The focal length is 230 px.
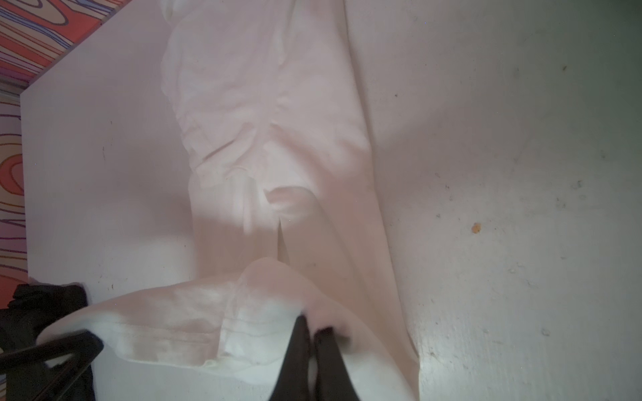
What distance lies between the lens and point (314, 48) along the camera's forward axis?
0.742 ft

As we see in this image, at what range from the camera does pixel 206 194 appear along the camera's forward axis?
0.912 feet

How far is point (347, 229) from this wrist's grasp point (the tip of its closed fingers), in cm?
12.4

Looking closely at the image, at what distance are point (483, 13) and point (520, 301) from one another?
0.20 m

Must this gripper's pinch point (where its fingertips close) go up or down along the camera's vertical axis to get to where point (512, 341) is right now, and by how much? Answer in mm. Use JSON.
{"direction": "down", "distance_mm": 46}

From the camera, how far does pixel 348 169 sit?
21.0 cm

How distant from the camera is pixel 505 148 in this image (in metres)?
0.17

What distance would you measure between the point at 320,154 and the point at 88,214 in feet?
1.41

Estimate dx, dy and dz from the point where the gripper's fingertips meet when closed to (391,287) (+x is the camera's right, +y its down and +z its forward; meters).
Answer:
(0.071, 0.022, 0.101)

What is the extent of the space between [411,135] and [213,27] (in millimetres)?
273

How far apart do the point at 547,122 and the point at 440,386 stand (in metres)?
0.20

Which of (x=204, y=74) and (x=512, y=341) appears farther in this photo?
(x=204, y=74)

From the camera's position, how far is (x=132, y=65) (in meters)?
0.35

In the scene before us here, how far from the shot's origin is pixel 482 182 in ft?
0.56

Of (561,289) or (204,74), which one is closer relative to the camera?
(561,289)

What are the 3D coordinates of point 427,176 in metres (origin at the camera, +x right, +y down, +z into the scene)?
(0.097, -0.018, 0.186)

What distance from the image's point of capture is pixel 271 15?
248 millimetres

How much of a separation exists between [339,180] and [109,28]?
46.8 cm

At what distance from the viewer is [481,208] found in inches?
6.74

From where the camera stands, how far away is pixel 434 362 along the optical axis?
18.1 centimetres

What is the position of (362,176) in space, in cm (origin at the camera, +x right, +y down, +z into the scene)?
(4.7, -1.9, 20.6)

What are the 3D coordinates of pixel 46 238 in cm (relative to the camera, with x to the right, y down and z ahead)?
(-52.7, 7.4, 44.7)

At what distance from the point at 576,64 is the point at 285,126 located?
22.4 cm

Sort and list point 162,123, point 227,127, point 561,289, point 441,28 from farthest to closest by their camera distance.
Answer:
point 162,123
point 227,127
point 441,28
point 561,289

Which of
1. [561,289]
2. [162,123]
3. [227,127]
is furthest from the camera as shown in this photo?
[162,123]

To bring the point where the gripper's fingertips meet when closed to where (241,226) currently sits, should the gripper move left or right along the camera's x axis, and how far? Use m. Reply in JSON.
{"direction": "left", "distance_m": 0.078}

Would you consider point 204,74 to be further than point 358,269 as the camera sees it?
Yes
